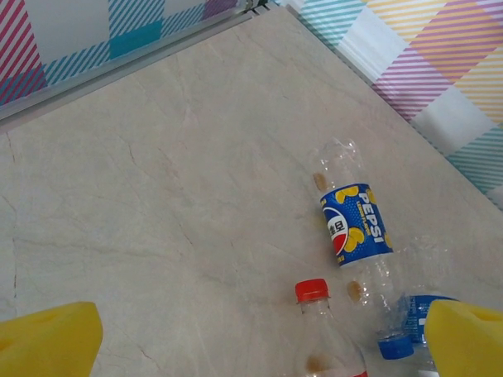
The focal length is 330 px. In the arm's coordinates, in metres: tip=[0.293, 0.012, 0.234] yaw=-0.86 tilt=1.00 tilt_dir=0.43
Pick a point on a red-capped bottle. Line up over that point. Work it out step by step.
Red-capped bottle: at (329, 365)
Spot straight below the gripper: (160, 352)
Gap right in the image ≈ 0.135 m
Gap up in the image ≈ -0.010 m
Image right, in the arm's axes = (cos(yaw), sin(yaw)) = (cos(-0.86), sin(-0.86)) = (0.652, -0.758)
Image up, in the arm's axes = (-sin(yaw), cos(yaw)) = (0.758, 0.652)
Move = gap right × image right + gap up × image up = 0.135 × (0.652, -0.758) + (-0.010) × (0.758, 0.652) = (0.080, -0.109) m
New position = tip + move = (0.293, 0.012) + (0.080, -0.109) = (0.373, -0.097) m
Length of the move = √(0.080² + (-0.109)²) = 0.135 m
Lined up to begin with (within 0.02 m)? 0.135 ≥ 0.02, so no
